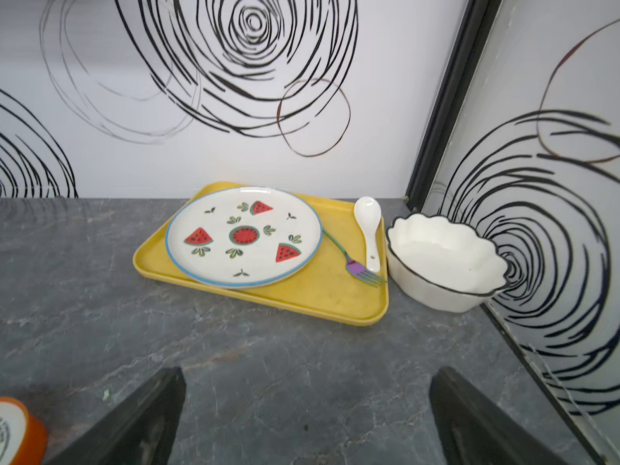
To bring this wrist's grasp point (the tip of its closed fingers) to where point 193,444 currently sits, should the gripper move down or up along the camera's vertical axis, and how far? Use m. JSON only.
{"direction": "down", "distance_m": 0.096}

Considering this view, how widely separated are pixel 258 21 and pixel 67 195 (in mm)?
416

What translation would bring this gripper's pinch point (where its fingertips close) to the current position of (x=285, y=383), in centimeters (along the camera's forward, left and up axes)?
(13.4, 2.1, -7.3)

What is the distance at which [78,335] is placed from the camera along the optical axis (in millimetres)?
246

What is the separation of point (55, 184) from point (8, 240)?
0.442 ft

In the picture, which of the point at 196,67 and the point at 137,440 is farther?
the point at 196,67

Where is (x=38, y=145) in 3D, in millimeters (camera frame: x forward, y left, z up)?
(401, 425, 128)

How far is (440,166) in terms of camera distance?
1.550 feet

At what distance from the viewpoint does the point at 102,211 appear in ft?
1.300

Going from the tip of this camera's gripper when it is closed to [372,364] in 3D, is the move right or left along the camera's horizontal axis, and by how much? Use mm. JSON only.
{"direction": "right", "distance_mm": 59}

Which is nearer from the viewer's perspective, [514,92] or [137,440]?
[137,440]

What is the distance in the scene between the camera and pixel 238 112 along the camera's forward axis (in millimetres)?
416

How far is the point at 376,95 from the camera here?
17.00 inches

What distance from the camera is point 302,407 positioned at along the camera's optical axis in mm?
216

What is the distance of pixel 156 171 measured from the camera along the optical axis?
44.2cm

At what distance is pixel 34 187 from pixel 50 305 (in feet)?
0.940

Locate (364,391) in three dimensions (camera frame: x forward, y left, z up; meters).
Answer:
(0.230, -0.048, -0.130)

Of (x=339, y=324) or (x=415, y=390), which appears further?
(x=339, y=324)

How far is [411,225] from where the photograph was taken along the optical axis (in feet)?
1.201

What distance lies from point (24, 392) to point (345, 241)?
1.134 feet

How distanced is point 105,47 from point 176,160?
16.0 cm

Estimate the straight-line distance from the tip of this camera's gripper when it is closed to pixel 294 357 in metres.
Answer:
0.164

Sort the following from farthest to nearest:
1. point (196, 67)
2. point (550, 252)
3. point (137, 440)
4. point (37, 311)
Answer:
point (196, 67) → point (550, 252) → point (37, 311) → point (137, 440)

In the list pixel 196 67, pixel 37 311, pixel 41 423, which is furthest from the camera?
pixel 196 67

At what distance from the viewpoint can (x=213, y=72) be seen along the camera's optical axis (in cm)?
38.6

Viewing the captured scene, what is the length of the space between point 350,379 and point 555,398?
226 millimetres

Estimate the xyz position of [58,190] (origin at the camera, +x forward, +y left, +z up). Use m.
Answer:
(0.436, 0.429, 0.067)
